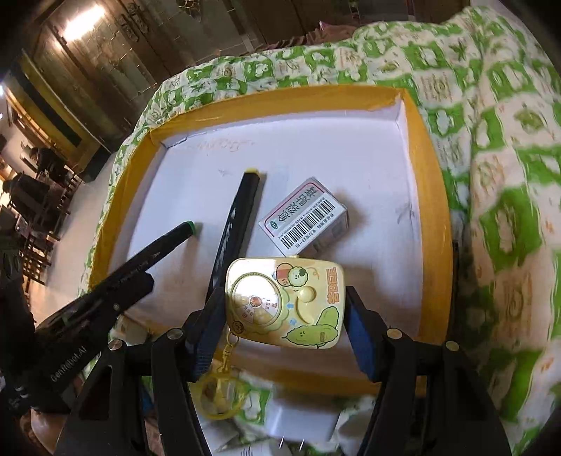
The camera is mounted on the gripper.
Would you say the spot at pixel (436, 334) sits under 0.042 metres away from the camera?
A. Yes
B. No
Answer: B
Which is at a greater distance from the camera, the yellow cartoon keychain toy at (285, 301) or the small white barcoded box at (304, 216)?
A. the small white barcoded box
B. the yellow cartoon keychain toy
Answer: A
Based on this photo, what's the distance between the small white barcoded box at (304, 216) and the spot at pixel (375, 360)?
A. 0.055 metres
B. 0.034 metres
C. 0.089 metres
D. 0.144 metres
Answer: C
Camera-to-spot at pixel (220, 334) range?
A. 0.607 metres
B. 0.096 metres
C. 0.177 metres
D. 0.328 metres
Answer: B
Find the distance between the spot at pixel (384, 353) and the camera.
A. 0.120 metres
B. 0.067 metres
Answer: B
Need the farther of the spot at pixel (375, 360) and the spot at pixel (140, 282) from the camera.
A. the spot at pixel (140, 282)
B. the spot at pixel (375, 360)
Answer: A
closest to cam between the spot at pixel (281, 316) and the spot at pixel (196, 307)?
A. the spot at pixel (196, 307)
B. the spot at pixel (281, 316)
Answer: B
